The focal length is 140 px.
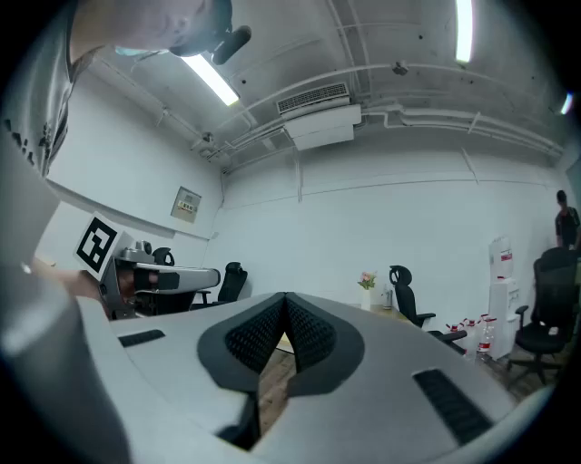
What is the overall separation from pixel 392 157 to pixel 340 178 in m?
0.836

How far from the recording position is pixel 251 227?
2221mm

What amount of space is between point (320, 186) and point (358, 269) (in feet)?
4.016

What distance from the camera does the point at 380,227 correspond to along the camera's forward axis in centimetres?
140.1

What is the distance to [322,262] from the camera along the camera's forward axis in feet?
5.180

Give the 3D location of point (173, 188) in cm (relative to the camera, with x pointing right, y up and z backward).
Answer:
(-194.4, 62.5, -188.5)

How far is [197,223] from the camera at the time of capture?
2274 mm

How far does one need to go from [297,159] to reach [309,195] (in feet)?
2.206

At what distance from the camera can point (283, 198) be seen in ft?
6.912

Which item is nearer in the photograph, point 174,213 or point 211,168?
point 174,213

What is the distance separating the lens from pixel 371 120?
168.3 cm

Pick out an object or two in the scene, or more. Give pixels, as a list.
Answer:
- table (386, 314)

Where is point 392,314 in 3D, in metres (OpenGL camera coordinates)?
(0.824, -0.710, -0.820)

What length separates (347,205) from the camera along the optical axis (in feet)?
5.438

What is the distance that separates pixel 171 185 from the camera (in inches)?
72.29

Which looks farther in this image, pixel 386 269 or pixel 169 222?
pixel 169 222

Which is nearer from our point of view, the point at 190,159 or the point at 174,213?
the point at 174,213

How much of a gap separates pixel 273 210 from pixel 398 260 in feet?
5.847
